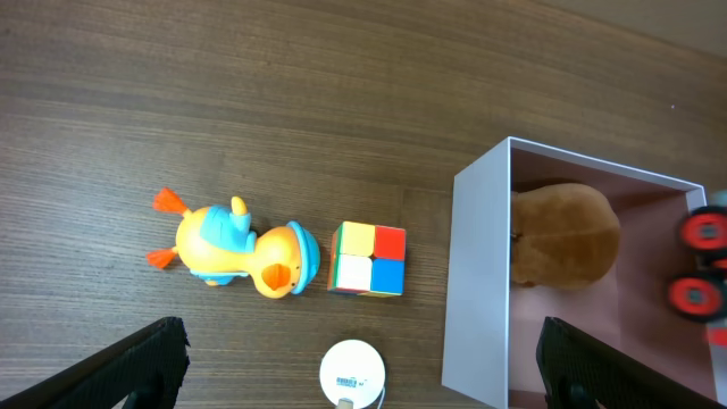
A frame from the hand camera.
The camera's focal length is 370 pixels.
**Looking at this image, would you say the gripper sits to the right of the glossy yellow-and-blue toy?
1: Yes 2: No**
1

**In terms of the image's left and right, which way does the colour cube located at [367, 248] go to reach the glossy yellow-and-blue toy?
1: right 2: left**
2

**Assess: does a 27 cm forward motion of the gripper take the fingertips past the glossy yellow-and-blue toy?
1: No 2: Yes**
2

